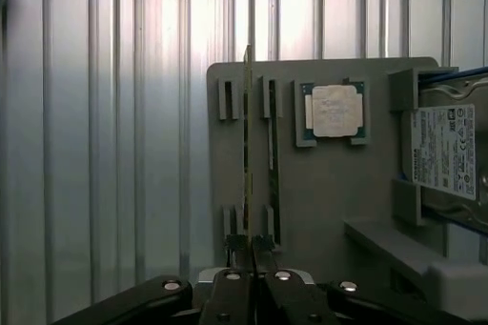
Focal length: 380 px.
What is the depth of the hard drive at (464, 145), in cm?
25.5
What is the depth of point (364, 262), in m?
0.332
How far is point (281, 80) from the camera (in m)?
0.326
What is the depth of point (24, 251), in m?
0.329
